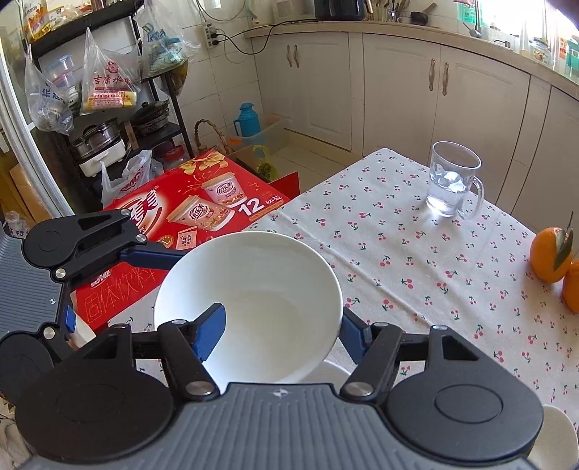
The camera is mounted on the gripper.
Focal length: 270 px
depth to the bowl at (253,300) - 6.5 inches
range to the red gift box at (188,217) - 18.8 inches
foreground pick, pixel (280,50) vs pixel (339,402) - pixel (339,402)
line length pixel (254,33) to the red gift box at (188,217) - 59.0 inches
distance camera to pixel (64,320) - 4.3 inches
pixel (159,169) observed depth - 37.8 inches
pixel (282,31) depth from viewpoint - 45.0 inches
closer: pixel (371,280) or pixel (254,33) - pixel (371,280)
